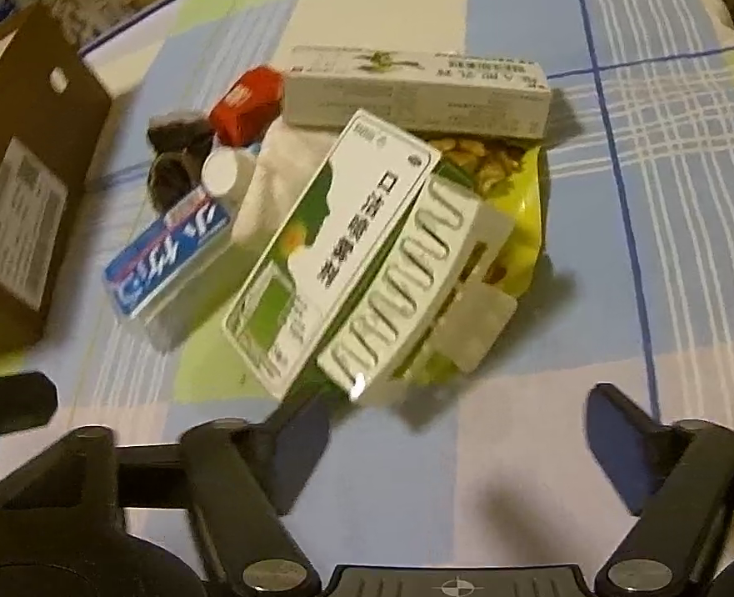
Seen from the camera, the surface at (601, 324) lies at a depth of 9.3 in.
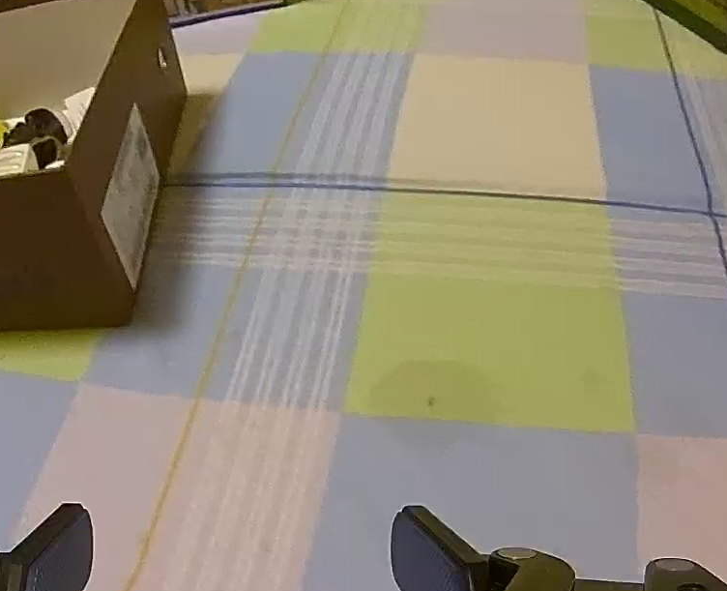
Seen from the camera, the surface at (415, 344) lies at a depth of 15.2 in.
